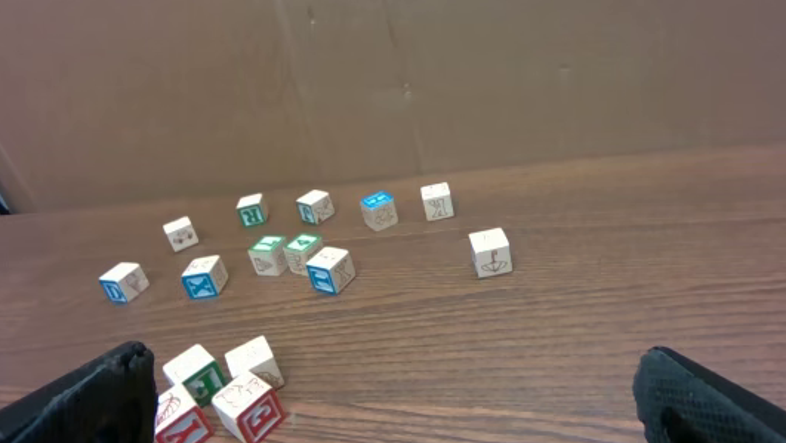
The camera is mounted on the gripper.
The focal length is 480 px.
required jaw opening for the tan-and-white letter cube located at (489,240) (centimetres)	3.1
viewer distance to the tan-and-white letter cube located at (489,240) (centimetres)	41.8
